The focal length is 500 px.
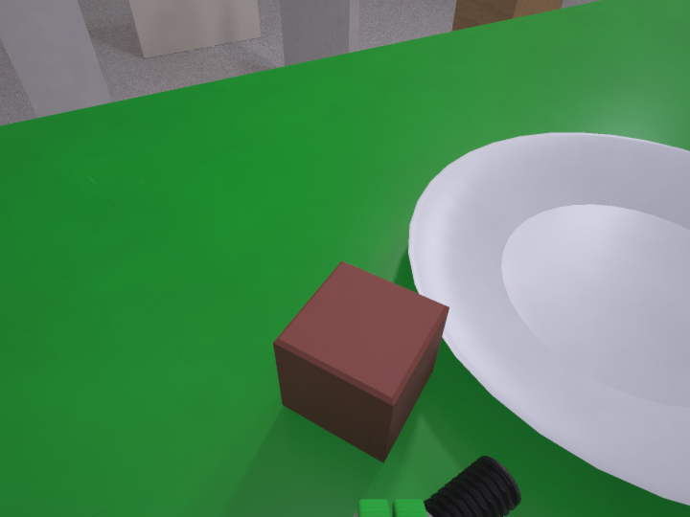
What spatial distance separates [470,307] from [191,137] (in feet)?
0.646

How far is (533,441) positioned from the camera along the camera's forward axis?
0.166 meters

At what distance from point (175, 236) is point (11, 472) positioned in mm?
113

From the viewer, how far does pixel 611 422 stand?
0.158 meters

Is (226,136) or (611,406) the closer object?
(611,406)

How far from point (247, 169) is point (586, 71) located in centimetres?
26.5

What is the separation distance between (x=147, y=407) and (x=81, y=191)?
138 millimetres

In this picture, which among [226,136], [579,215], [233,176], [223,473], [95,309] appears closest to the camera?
[223,473]

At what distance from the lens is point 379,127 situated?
0.306 m

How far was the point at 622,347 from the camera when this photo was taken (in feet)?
0.617

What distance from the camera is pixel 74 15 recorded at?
3.870ft

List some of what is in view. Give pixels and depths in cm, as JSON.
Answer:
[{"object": "plate", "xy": [571, 292], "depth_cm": 20.7}, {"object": "cube", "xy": [359, 357], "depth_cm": 14.1}]

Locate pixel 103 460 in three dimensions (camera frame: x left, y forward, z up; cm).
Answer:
(7.8, 15.9, -6.5)

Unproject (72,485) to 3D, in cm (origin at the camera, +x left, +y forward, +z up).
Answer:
(8.4, 15.3, -7.0)

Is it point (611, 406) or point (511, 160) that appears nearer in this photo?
point (611, 406)

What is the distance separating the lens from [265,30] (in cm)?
262.1

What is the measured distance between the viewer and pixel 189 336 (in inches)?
7.62

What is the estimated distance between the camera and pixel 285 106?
0.322 m
